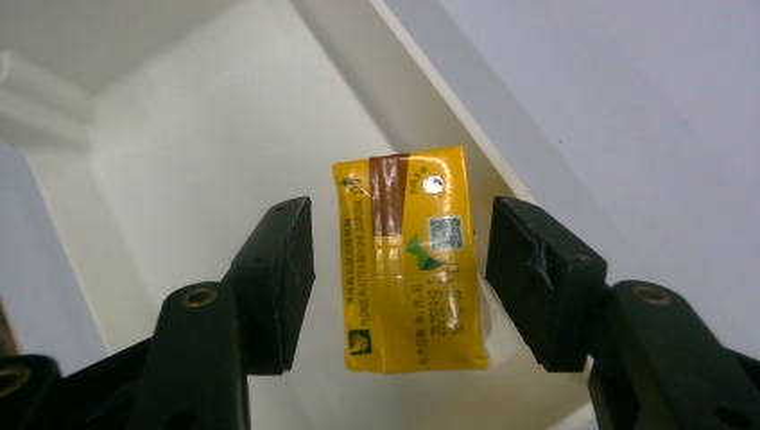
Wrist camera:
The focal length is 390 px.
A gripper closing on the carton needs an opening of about 3.8 cm.
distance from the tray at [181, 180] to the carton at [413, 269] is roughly 19.3 cm
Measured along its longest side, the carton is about 6.1 cm.
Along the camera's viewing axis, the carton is 10.9 cm out.
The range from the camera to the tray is 24.4 cm.
